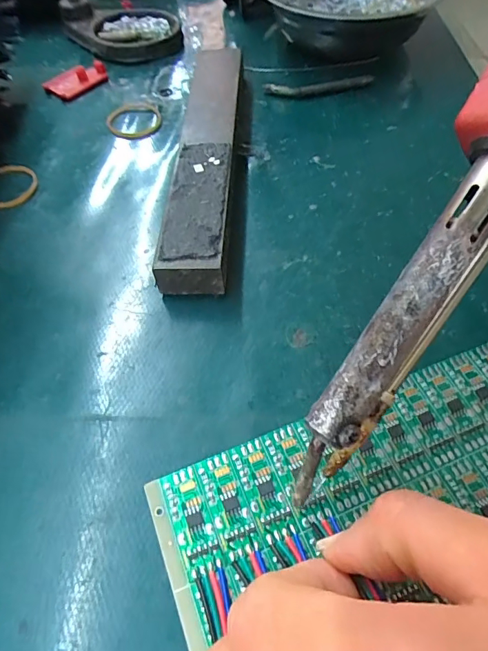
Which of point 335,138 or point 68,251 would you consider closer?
point 68,251

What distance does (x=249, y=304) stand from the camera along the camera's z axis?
0.189m

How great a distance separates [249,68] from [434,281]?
262 millimetres

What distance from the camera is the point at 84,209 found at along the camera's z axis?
0.752 feet

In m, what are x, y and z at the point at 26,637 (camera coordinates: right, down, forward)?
(-0.061, 0.087, 0.124)

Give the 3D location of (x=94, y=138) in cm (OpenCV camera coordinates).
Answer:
(-9.0, -11.2, 26.9)

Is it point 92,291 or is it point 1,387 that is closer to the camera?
point 1,387

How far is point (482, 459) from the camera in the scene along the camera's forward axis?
14.7cm

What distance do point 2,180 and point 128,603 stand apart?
0.223m

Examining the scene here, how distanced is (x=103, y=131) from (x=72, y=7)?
16.9 cm

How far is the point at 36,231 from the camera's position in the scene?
0.726 feet

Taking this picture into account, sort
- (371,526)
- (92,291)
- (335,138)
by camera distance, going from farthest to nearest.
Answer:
(335,138), (92,291), (371,526)

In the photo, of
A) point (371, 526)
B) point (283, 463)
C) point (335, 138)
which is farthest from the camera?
point (335, 138)

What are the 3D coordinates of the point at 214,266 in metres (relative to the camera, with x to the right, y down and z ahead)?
(-0.012, -0.024, 0.179)

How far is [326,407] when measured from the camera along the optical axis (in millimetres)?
117

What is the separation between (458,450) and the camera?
148mm

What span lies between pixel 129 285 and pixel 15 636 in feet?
0.423

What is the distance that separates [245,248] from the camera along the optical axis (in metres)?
0.207

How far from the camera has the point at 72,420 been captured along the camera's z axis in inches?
6.33

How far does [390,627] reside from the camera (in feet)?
0.226

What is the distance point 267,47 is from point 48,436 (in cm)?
30.7

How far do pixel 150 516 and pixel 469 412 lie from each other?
0.373 feet

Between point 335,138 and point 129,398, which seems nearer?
point 129,398
